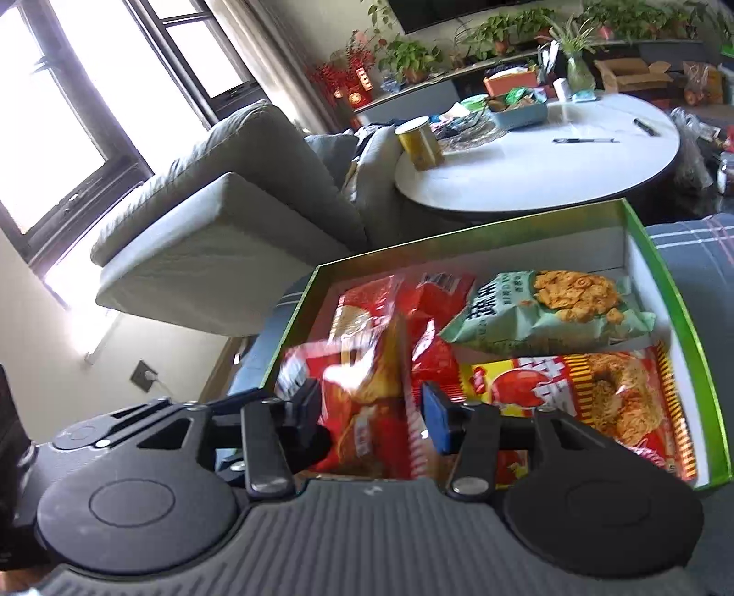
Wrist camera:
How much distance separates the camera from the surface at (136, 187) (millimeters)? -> 1080mm
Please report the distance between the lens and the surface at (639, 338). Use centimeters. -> 15.5cm
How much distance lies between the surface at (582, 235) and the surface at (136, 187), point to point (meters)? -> 1.464m
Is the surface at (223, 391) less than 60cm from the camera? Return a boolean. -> false
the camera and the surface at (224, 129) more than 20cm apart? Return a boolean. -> true
